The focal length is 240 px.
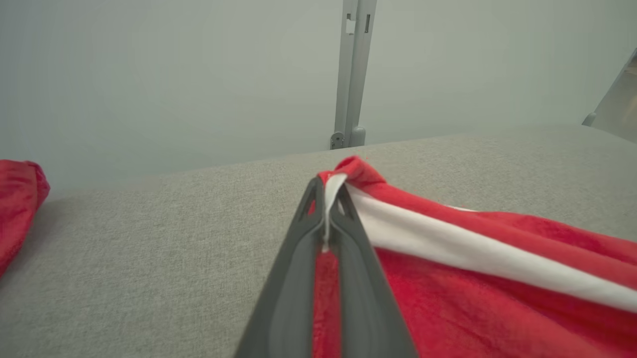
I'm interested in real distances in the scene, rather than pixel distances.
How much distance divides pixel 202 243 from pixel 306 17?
0.420 metres

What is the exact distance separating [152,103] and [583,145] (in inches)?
27.18

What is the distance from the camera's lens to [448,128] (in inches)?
27.71

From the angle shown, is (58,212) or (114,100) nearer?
(58,212)

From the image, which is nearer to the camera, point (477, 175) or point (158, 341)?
point (158, 341)

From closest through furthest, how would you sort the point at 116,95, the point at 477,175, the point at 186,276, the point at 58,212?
the point at 186,276 < the point at 58,212 < the point at 477,175 < the point at 116,95

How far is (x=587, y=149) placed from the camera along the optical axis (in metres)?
0.323

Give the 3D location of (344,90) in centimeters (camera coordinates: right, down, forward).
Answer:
(6.0, -17.8, 53.0)

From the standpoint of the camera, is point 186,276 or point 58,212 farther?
point 58,212

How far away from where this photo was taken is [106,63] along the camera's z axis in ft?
1.215

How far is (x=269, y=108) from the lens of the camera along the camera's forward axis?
0.497m

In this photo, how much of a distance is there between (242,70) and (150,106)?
6.91 inches

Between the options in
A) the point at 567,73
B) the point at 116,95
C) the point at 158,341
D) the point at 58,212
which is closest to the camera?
the point at 158,341

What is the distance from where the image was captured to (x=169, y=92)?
422mm

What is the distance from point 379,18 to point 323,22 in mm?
120

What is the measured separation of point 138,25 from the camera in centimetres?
35.8

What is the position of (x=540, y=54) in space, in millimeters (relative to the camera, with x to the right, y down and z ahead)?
(648, -340, 666)

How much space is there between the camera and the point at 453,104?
2.168ft

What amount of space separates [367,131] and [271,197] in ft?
1.462

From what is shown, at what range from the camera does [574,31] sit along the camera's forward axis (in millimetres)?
652

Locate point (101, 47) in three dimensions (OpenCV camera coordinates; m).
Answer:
(-0.333, -0.192, 0.357)

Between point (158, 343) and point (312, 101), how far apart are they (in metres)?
0.468

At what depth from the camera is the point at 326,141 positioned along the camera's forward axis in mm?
586
